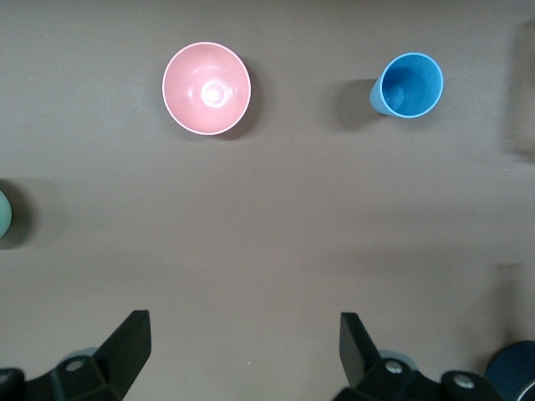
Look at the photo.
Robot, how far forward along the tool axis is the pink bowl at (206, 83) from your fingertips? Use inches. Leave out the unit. 15.3
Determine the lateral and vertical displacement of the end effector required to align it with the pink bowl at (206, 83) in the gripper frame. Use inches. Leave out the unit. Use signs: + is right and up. [-3.4, 8.2]
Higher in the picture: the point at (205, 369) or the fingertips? the fingertips
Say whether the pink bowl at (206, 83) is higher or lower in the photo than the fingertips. higher
